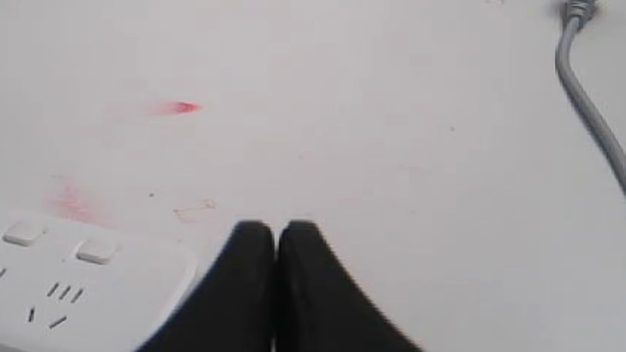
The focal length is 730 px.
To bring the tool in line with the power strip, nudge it left.
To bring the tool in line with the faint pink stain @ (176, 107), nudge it left.
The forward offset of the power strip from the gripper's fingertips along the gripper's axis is 6.5 in.
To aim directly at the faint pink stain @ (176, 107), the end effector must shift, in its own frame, down.
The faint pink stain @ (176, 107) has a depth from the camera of 18.9 in.
